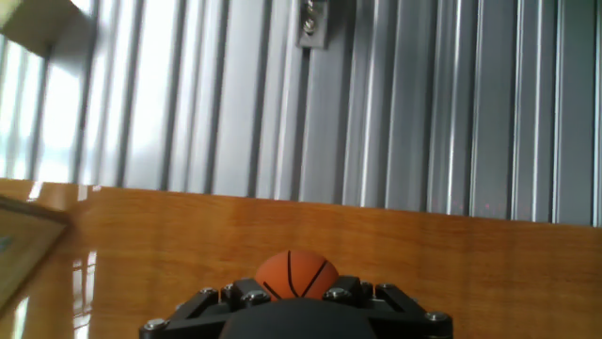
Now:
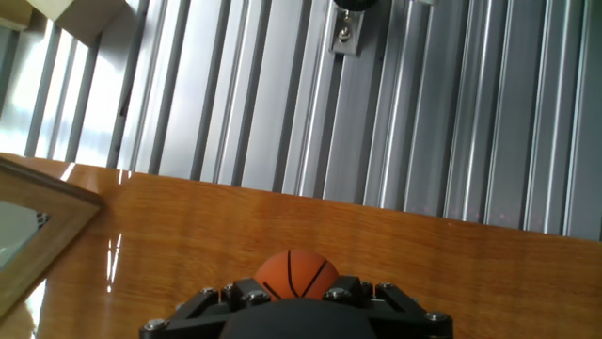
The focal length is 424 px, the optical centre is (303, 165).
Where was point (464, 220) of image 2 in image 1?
[448, 214]
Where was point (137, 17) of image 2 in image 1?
[90, 21]
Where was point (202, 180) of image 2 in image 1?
[171, 190]
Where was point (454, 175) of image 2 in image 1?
[435, 167]
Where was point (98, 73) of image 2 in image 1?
[53, 85]
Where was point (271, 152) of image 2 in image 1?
[242, 155]
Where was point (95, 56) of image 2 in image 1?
[47, 66]
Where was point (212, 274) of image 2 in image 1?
[189, 288]
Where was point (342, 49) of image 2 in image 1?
[309, 42]
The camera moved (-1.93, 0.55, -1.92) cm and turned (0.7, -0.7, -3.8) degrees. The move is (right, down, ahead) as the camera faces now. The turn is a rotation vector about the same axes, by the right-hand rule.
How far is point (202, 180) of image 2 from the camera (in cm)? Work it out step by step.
Match in image 1: (171, 190)
Lens distortion: small
Without the rotation = (171, 190) rotated by (-0.7, 0.7, 3.8) degrees = (175, 186)
Shift in x = 175 - 202 = -27 px
Pixels from centre = 175 - 303 = -128 px
Depth = (focal length * move right - pixels from centre * move ahead) / shift = (424 * (-1.93) - (-128) * (-1.92)) / (-27) = (-818.32 - 245.76) / (-27) = -1064.08 / (-27) = 39.4 cm
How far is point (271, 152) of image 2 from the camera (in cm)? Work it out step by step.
Match in image 1: (242, 155)
Lens distortion: small
Without the rotation = (242, 155) rotated by (-0.7, 0.7, 3.8) degrees = (248, 156)
Shift in x = 248 - 271 = -23 px
Pixels from centre = 248 - 303 = -55 px
Depth = (focal length * move right - pixels from centre * move ahead) / shift = (424 * (-1.93) - (-55) * (-1.92)) / (-23) = (-818.32 - 105.6) / (-23) = -923.92 / (-23) = 40.2 cm
